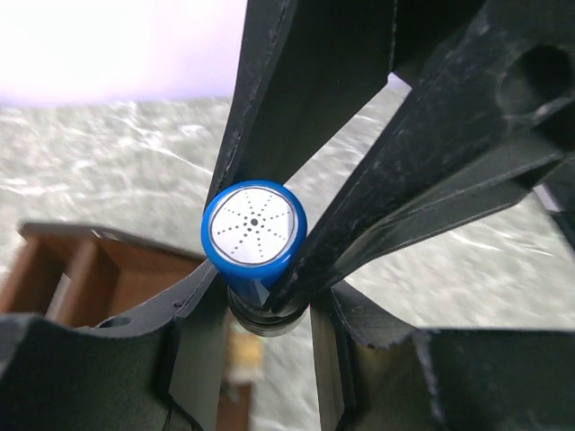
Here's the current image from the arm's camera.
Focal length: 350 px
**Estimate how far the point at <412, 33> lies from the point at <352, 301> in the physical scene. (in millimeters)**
Around 74 millimeters, point to point.

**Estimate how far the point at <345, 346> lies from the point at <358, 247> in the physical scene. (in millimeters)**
Around 23 millimeters, point to point.

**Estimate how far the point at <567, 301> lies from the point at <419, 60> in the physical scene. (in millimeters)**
Around 362 millimeters, point to point.

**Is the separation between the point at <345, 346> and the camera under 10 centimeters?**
Yep

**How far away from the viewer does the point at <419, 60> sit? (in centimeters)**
Around 10.0 centimeters.

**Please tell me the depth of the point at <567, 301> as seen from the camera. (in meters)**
Close to 0.342 meters.

